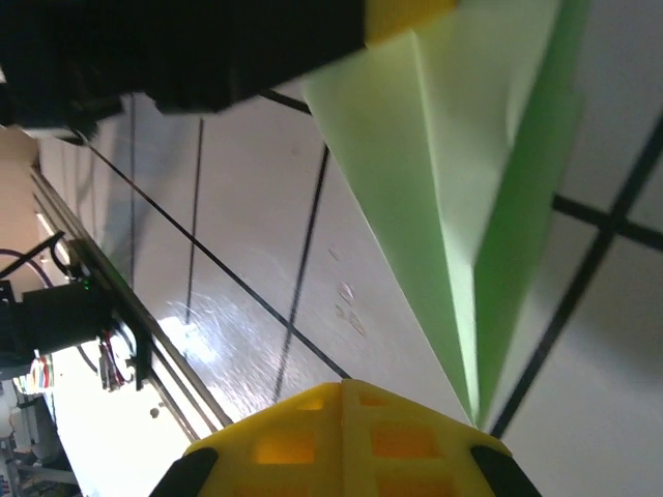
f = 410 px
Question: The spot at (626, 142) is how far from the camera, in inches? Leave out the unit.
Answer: 3.7

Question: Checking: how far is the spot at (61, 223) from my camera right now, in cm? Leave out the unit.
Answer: 51.7

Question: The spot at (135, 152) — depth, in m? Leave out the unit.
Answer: 0.304

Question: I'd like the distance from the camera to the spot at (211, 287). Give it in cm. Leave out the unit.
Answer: 25.3

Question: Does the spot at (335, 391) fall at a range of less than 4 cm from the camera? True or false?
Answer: False

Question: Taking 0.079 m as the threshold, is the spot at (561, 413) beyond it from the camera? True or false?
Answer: True

